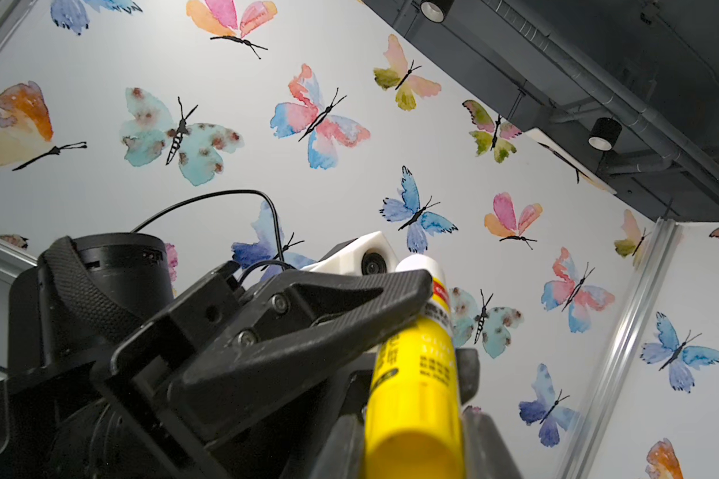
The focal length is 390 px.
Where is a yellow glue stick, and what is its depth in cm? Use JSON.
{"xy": [414, 426], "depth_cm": 7.7}
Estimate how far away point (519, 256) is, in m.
0.717
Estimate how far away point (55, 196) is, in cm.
48.5
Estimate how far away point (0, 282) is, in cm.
46.7
